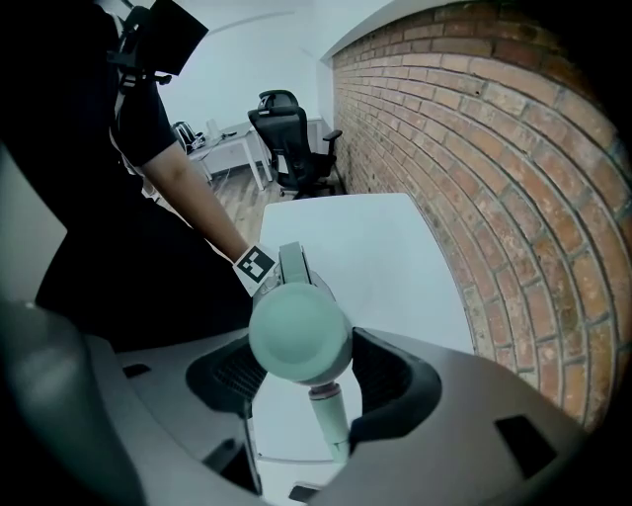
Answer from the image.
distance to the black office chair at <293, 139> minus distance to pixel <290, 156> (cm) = -14.7
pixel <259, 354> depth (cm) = 6.2
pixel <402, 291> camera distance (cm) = 36.6
